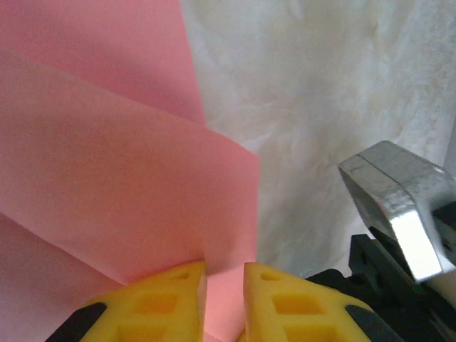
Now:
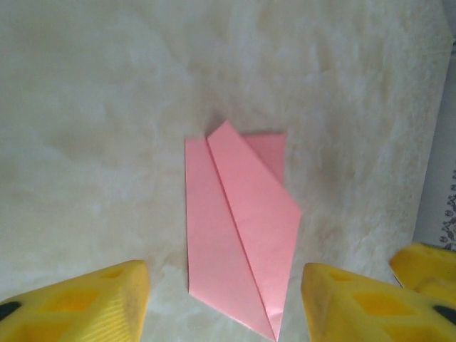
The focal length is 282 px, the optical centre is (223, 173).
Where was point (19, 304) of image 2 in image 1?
on the gripper
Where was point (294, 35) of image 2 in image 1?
out of view
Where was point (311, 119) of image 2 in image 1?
out of view
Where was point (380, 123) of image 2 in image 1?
out of view
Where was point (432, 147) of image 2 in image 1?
out of view
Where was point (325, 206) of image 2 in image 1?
[323, 105]
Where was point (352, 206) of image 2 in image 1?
[374, 94]
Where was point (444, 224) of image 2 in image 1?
out of view
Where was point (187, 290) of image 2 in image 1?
out of view
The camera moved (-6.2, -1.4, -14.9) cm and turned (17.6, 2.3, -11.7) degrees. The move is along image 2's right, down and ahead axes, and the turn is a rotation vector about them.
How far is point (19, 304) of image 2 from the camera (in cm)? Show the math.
Same point in image 1: it moves with the camera, so can't triangulate
Depth ≈ 6.3 cm
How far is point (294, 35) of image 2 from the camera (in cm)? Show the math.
Same point in image 1: out of view, so can't triangulate
Depth ≈ 22.1 cm
